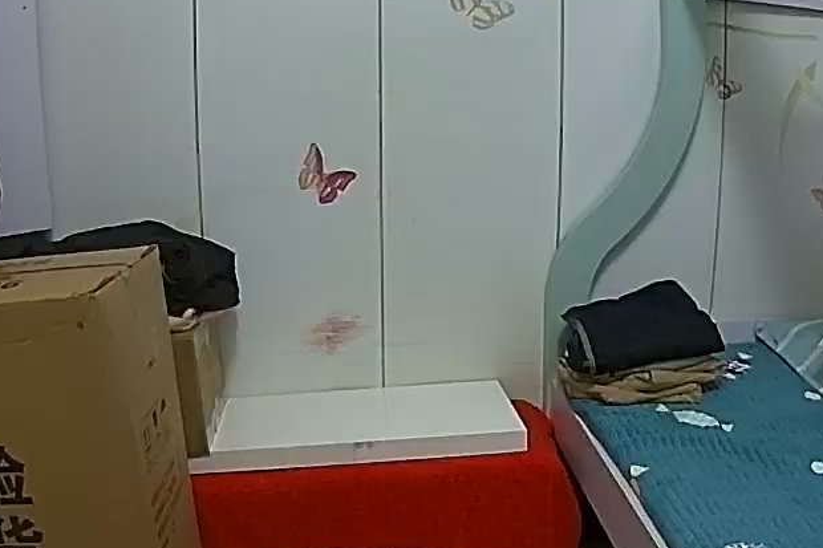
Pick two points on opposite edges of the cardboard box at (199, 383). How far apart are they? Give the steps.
Real span ≈ 27.6 cm
Edges: (199, 315), (199, 455)
Span in pixels = 455 − 315 = 140 px
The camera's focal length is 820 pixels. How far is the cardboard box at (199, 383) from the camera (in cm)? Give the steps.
Depth = focal length × real span / span in pixels = 820 × 27.6 / 140 = 161.7 cm
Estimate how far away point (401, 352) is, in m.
1.897
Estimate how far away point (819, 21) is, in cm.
167.4
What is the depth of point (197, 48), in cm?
161.9
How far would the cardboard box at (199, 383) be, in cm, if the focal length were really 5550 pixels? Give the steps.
Depth = focal length × real span / span in pixels = 5550 × 27.6 / 140 = 1094.1 cm
